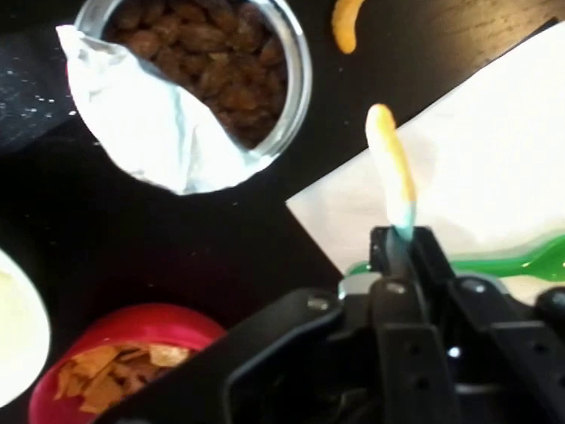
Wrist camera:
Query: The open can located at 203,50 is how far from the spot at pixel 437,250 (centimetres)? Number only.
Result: 13.1
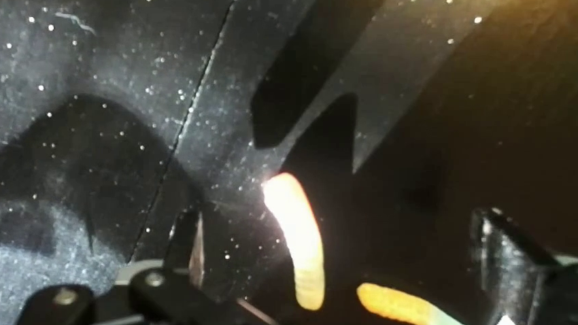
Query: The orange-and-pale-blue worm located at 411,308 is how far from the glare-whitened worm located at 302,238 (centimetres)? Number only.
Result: 5.0
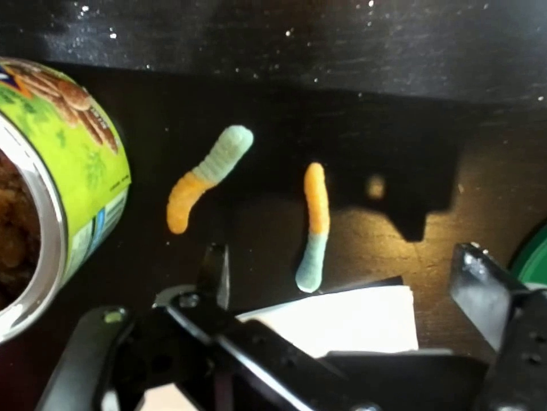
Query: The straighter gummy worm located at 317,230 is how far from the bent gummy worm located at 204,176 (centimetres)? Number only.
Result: 5.2
